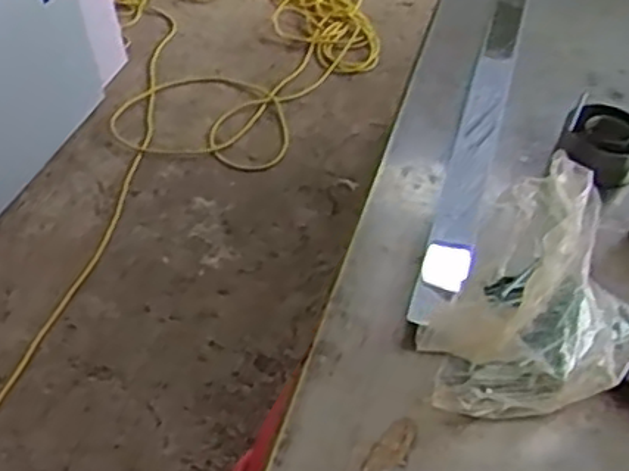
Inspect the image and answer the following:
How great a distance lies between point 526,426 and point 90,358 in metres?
1.05

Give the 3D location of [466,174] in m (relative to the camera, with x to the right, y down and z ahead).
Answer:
(0.099, -0.040, 0.581)

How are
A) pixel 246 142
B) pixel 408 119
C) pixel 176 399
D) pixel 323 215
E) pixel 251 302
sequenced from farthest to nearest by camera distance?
pixel 246 142, pixel 323 215, pixel 251 302, pixel 176 399, pixel 408 119

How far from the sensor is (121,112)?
182.7 centimetres

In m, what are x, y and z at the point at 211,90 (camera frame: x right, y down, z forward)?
(-0.240, -0.338, 2.053)

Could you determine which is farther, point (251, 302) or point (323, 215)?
point (323, 215)

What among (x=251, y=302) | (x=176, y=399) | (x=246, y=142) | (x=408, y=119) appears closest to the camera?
(x=408, y=119)

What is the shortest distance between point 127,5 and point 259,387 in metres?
1.19

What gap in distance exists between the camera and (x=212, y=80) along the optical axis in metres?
2.07

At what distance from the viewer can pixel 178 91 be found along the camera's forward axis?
6.726 ft

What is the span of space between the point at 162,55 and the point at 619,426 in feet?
6.29

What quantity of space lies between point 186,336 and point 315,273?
27.9 centimetres

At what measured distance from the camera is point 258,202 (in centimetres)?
168.7

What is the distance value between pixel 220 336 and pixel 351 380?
1044 mm

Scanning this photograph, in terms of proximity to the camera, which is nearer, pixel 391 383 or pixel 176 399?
pixel 391 383

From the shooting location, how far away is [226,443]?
4.244 feet

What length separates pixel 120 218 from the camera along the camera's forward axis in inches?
64.99

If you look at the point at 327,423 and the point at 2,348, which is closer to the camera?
the point at 327,423

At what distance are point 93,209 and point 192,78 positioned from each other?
1.829ft

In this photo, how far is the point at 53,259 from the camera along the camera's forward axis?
61.32 inches

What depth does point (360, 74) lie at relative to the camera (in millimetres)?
2139

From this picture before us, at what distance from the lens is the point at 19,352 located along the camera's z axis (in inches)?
54.06

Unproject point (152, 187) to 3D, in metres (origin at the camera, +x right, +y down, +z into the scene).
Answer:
(-0.312, -0.092, 1.697)
